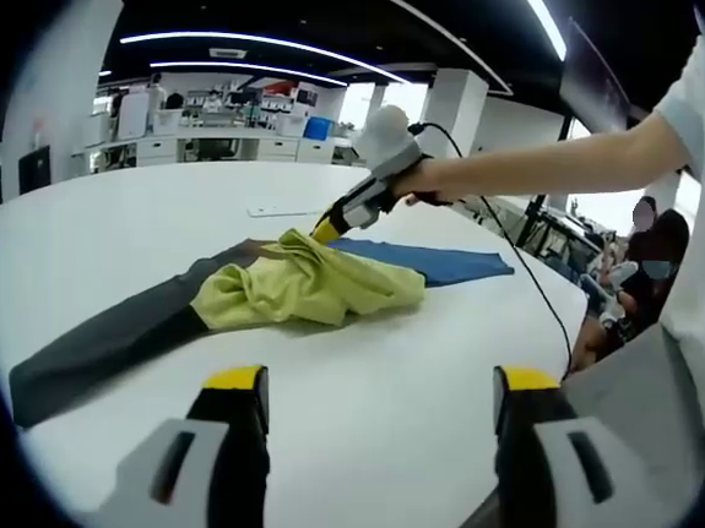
How far away does the spot at (x=351, y=332) sit from the point where this was shot, in centimetres? Answer in JSON.
Answer: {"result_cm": 29.3}
Which of these two is further from the camera: the spot at (x=177, y=136), the spot at (x=361, y=462)? Answer in JSON.
Answer: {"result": "spot at (x=177, y=136)"}
Does the spot at (x=460, y=218) or the spot at (x=274, y=461) sit farther from the camera? Answer in JSON.
Answer: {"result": "spot at (x=460, y=218)"}
Which is nearer in depth, the spot at (x=464, y=91) or the spot at (x=562, y=315)? Answer in JSON.
Answer: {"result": "spot at (x=562, y=315)"}
